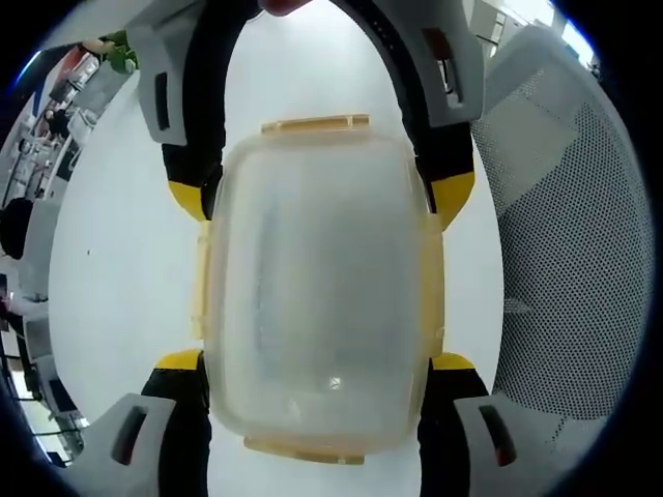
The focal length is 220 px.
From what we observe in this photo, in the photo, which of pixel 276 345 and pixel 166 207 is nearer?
pixel 276 345

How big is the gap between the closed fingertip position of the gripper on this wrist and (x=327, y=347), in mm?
33

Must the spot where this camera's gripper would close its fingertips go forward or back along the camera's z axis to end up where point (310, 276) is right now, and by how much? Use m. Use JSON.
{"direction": "forward", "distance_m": 0.039}

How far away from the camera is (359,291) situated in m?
0.154

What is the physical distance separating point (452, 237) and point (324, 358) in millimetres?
136

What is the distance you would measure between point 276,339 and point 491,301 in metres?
0.176

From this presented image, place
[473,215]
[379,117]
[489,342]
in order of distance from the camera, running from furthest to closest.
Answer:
[379,117]
[473,215]
[489,342]

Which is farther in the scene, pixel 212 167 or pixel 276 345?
pixel 276 345

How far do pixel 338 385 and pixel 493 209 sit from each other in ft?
0.646

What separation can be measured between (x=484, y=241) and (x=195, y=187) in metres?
0.205

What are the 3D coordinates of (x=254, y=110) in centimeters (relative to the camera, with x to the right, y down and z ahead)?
(-8.6, -17.0, 21.6)

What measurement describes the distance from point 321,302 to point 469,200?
15.2 cm

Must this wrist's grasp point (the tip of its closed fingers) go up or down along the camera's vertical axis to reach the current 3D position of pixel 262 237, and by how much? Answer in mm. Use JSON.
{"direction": "up", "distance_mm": 61}

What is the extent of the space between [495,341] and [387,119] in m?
0.225

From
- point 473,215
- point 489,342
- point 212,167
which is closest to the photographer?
point 212,167

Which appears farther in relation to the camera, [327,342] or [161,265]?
[161,265]

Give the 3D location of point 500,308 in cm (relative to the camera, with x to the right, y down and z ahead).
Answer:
(14.5, 4.7, 13.4)

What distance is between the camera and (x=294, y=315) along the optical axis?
0.159 meters

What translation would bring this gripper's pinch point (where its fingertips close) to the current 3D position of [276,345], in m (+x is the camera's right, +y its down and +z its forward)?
(-0.035, 0.022, 0.031)

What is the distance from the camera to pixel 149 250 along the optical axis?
0.662 feet

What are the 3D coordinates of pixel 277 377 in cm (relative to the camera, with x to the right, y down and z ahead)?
(-3.8, 9.9, 14.9)

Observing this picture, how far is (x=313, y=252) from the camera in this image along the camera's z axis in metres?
0.167

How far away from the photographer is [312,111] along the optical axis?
198 millimetres

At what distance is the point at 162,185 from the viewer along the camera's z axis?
220mm

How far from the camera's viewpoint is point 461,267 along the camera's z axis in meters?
0.148

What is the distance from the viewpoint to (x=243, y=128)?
0.210 m

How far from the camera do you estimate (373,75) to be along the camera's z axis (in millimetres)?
202
